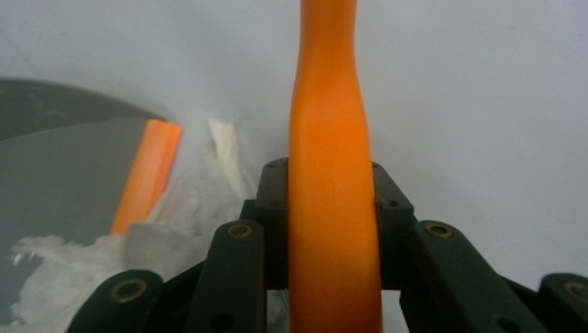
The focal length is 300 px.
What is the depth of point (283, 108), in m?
0.163
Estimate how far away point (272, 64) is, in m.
0.171
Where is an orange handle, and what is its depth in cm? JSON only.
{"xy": [333, 172], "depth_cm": 8.1}
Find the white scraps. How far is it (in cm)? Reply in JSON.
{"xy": [172, 222], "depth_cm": 14.4}
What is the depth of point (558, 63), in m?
0.163
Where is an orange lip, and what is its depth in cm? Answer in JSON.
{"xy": [146, 172], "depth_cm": 15.6}
